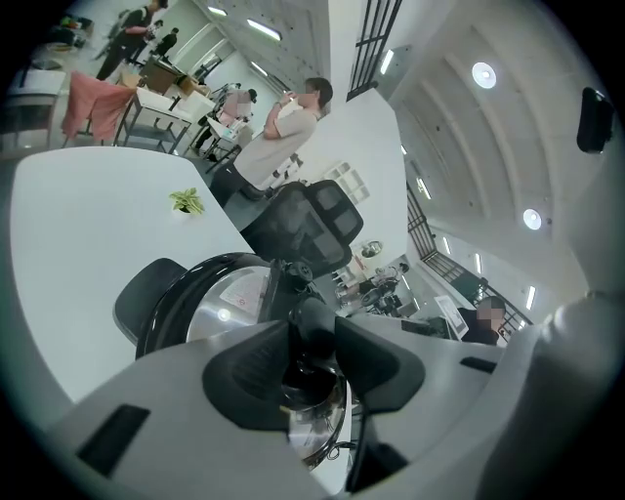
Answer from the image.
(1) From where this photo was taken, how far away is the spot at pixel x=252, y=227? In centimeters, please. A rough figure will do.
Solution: 78 centimeters, roughly.
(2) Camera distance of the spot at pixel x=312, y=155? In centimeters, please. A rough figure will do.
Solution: About 329 centimeters from the camera.
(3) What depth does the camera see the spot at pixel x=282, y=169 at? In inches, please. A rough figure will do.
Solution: It's 99 inches away.
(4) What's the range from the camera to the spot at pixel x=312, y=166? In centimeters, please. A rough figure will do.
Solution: It's about 337 centimeters away.
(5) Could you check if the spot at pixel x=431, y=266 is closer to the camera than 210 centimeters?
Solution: No.
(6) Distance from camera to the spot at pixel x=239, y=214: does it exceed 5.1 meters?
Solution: No.
